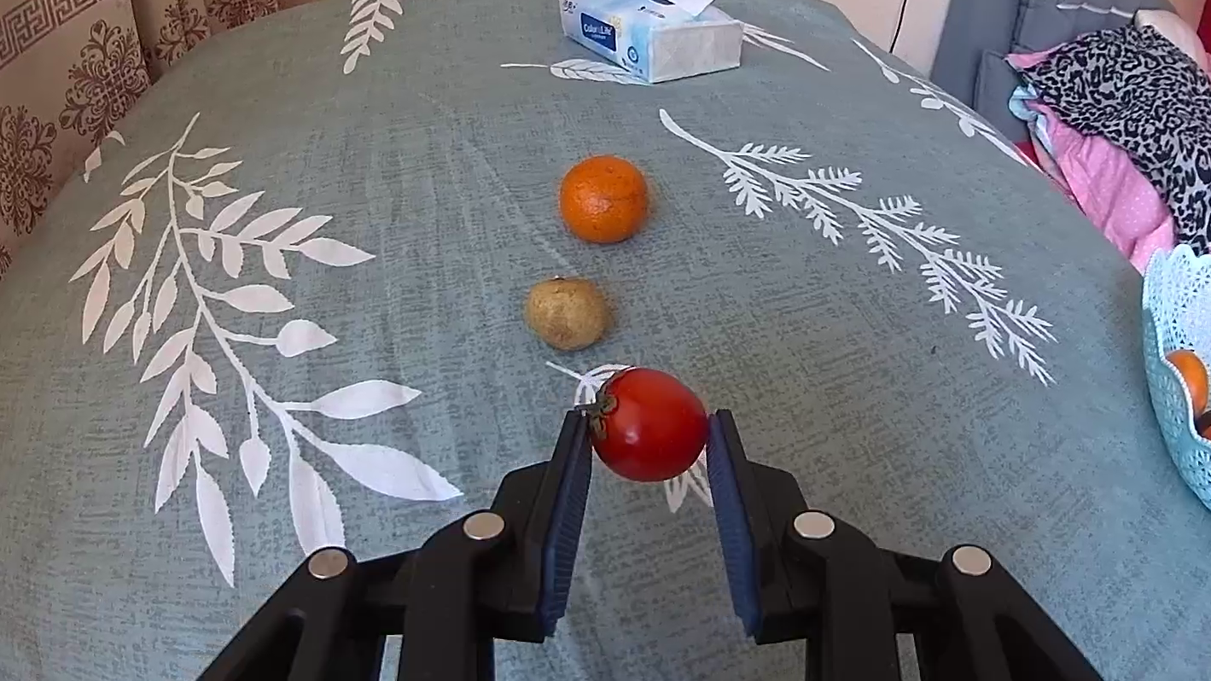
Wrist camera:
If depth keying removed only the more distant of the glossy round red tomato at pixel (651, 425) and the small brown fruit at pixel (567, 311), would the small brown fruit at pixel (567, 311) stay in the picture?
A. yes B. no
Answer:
B.
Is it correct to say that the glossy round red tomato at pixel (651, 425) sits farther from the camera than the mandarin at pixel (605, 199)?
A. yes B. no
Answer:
B.
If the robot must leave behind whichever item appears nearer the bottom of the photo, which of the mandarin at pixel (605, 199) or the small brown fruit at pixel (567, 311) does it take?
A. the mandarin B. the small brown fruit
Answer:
A.
